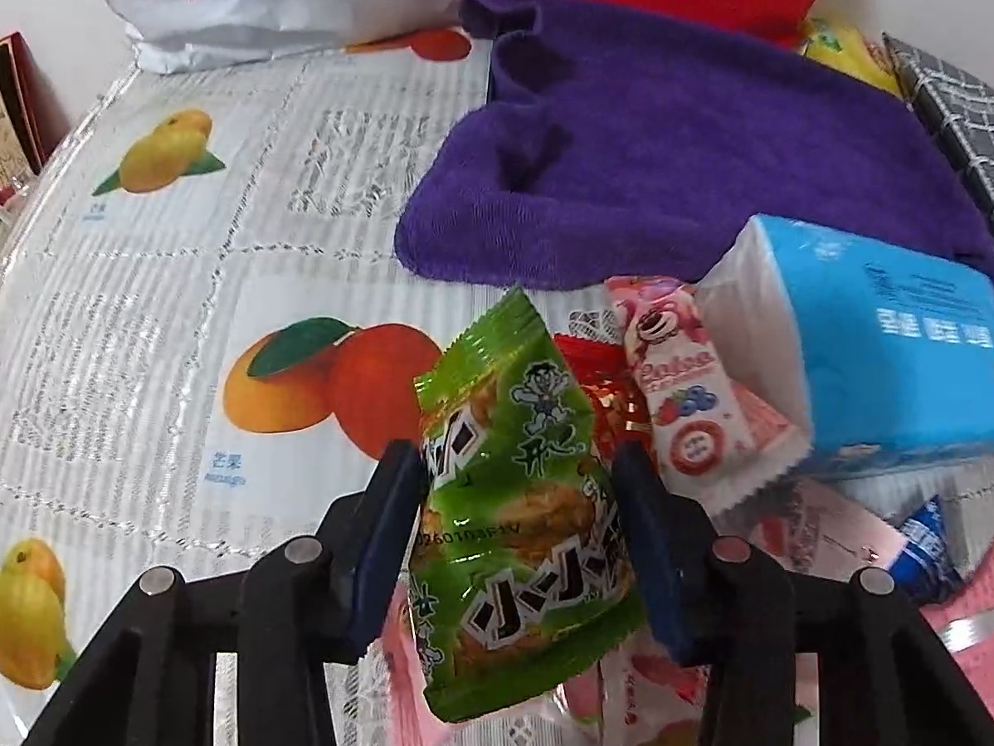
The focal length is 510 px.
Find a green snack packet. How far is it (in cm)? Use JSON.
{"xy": [521, 591], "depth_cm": 9.2}
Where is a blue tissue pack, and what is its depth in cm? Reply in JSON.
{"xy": [880, 348], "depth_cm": 13.3}
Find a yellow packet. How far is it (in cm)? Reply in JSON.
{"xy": [835, 44], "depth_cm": 31.0}
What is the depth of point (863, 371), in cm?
12.9
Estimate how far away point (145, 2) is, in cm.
20.8
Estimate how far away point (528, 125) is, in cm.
20.8
